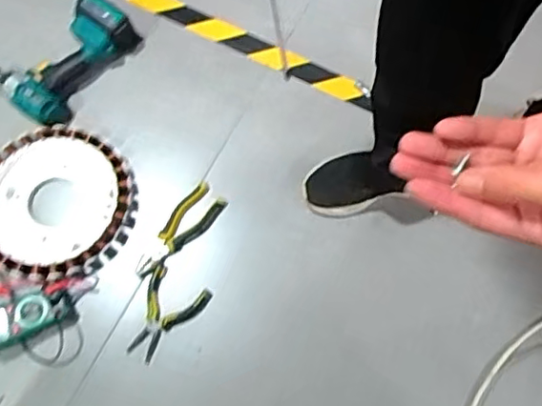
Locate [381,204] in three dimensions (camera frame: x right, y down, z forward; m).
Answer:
(0.201, 0.001, 1.066)

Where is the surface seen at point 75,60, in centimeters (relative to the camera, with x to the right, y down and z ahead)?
(-36.0, -26.7, 111.3)

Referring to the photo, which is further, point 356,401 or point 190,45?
point 190,45

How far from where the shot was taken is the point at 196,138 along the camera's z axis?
1.114 m

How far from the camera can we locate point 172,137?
3.641ft

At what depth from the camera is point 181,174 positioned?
1.089 metres

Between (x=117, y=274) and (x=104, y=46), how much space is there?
0.435 meters

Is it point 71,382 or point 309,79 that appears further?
point 309,79

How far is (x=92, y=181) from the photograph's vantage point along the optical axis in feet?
3.489

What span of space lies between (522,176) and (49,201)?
930 millimetres

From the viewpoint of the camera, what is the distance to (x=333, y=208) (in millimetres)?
1039

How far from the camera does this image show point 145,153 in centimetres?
109.7

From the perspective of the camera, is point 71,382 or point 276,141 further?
point 276,141

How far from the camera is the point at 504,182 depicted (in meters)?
0.299

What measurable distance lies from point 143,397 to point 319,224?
0.400 meters

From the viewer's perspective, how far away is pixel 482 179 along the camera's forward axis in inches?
12.08

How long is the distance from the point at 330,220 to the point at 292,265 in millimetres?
105

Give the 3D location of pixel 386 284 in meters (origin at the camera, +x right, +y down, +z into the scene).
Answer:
(0.208, 0.143, 1.061)

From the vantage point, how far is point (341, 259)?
3.482 ft

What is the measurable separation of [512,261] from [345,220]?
30.5cm

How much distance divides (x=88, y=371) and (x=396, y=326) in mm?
517
